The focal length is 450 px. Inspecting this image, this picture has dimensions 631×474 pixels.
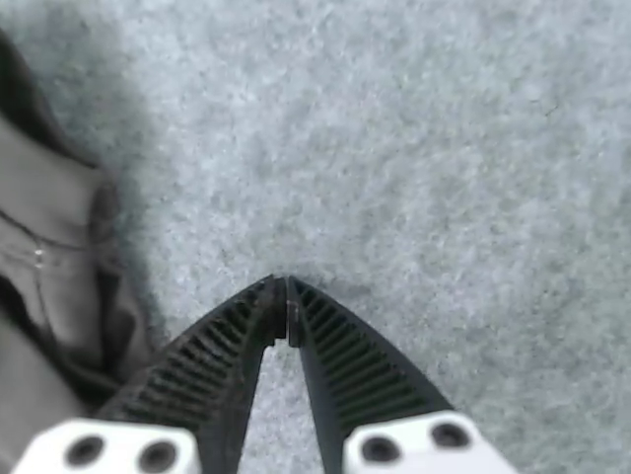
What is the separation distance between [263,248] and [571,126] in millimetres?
85

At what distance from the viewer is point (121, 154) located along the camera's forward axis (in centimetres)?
11.4

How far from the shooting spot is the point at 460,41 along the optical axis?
109 millimetres

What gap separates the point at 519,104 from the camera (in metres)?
0.113

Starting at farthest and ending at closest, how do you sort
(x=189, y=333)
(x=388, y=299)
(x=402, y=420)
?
(x=388, y=299) > (x=189, y=333) > (x=402, y=420)

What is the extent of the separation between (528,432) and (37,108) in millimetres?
160

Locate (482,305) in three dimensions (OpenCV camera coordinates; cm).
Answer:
(4.8, 2.1, 12.5)

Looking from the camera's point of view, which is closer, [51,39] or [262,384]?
[51,39]

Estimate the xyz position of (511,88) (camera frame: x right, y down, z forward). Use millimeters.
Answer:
(50, -35, 112)

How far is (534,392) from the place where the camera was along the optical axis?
132 mm

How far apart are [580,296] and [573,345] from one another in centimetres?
1.5

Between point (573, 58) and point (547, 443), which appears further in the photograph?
point (547, 443)

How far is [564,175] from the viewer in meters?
0.117

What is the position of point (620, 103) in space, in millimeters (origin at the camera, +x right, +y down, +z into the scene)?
(78, -32, 113)

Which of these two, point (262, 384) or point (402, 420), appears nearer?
point (402, 420)

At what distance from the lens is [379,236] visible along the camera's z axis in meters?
0.120

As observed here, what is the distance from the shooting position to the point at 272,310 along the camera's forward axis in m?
0.116

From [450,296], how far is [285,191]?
54 mm

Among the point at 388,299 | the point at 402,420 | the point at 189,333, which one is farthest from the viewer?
the point at 388,299

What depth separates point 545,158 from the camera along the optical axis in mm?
116

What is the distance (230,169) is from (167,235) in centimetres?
2.5

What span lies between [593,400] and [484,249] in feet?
0.194

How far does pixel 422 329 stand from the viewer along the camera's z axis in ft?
0.415
